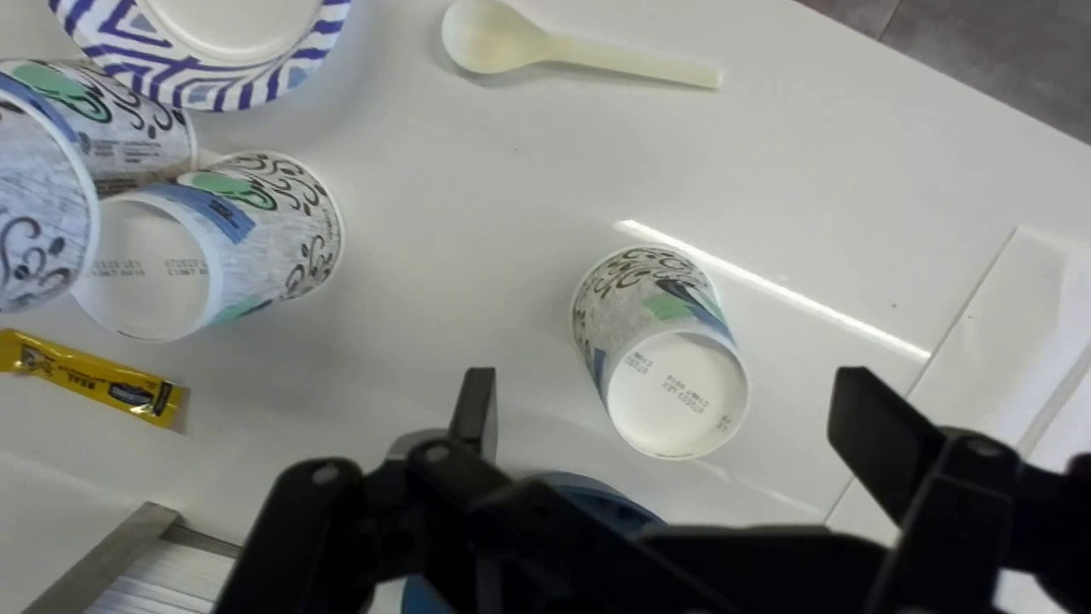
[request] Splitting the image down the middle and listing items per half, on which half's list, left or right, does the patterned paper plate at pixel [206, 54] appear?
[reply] Left.
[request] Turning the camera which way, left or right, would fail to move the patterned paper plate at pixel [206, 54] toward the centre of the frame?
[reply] Right.
